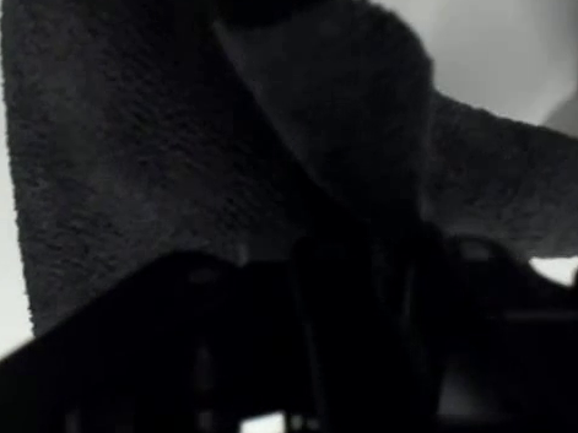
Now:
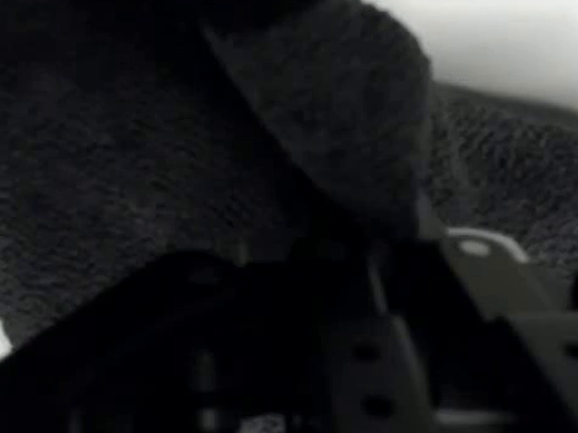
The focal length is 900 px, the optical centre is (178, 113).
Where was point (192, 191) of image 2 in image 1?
moved
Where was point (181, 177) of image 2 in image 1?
moved
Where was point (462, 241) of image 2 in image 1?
on the gripper
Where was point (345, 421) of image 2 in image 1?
on the gripper
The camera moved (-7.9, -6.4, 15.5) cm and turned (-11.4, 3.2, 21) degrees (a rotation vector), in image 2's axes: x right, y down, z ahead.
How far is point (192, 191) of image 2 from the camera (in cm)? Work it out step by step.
Match in image 1: it moved, so can't triangulate
Depth by eye ≈ 17.6 cm
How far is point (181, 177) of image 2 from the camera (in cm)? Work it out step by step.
Match in image 1: it moved, so can't triangulate
Depth by eye ≈ 17.6 cm
